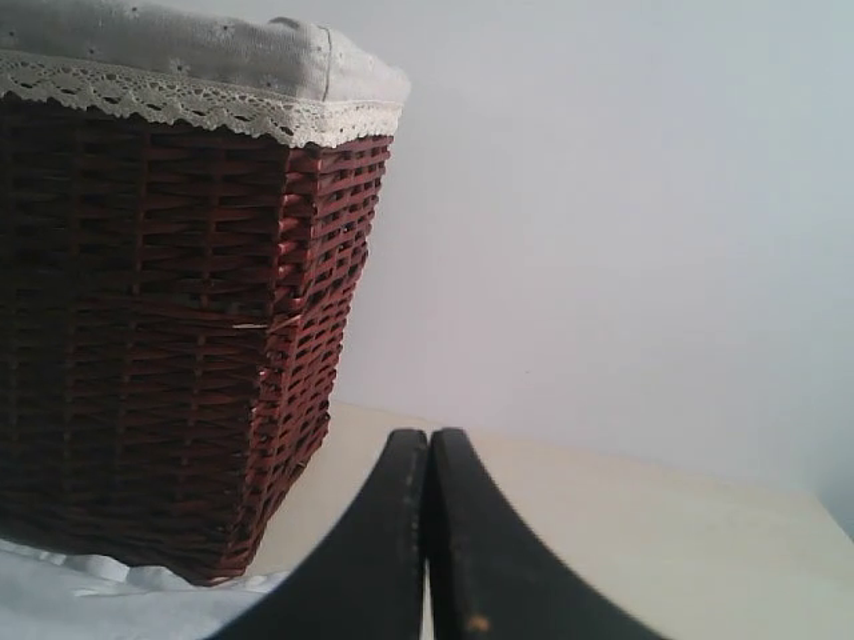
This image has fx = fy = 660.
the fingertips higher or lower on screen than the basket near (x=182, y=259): Lower.
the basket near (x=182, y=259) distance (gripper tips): 298 mm.
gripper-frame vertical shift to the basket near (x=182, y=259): Down by 42 mm.
